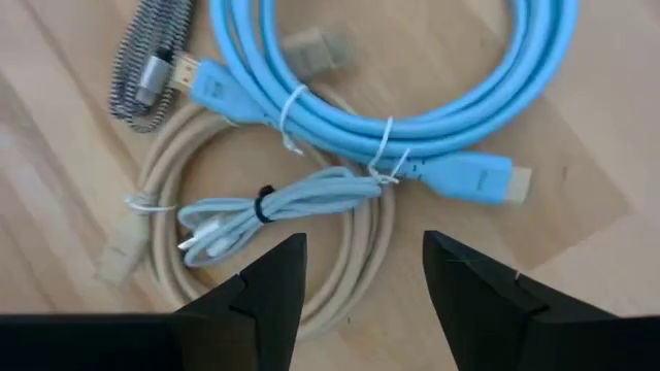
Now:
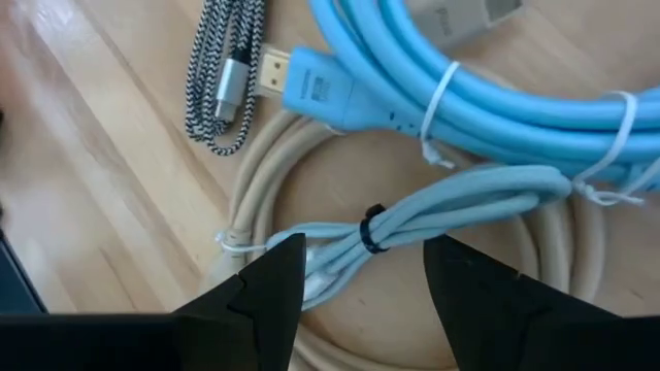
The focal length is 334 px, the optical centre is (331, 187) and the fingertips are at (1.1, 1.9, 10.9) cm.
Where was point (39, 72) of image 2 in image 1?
out of view
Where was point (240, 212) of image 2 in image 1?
[150, 180]
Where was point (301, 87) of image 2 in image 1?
[204, 87]
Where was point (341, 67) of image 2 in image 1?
[233, 78]
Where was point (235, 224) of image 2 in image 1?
[145, 189]
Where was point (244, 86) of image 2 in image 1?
[164, 79]
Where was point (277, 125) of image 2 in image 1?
[187, 113]
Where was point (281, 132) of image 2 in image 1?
[189, 119]
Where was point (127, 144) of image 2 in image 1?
[42, 114]
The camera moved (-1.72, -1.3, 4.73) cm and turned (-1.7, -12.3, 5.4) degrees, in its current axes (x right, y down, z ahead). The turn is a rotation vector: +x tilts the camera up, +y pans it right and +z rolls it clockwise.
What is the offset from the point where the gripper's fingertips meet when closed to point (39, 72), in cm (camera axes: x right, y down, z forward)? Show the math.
Same point in image 1: out of view, so can't triangulate
Depth by eye ≈ 23.2 cm
Right of the camera ≈ -20.5 cm
Down from the camera ≈ -8.1 cm
From the fingertips = (right, down, depth) - fingertips = (-20.5, -8.1, 23.2) - (1.1, 1.9, 10.9) = (-21.6, -10.0, 12.3) cm
Would the fingertips close on that exact spot? no
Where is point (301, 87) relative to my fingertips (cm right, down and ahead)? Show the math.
Same point in image 1: (204, 87)
Lens distortion: small
Without the rotation = (204, 87) rotated by (1.7, 12.3, -5.4) degrees = (271, 91)
Shift in x = 271 - 301 = -30 px
Pixels from centre = 271 - 331 = -60 px
Depth = (focal length * move right - pixels from centre * move ahead) / shift = (334 * (-1.72) - (-60) * 4.73) / (-30) = (-574.48 - (-283.8)) / (-30) = -290.68 / (-30) = 9.7 cm
Right of the camera = (x - centre x) * depth / focal length = (301 - 331) * 9.7 / 334 = -0.9 cm
Down from the camera = (y - centre y) * depth / focal length = (87 - 187) * 9.7 / 334 = -2.9 cm
From the fingertips = (right, down, depth) - fingertips = (-0.9, -2.9, 9.7) - (1.1, 1.9, 10.9) = (-2.0, -4.8, -1.2) cm
Would the fingertips close on that exact spot? no
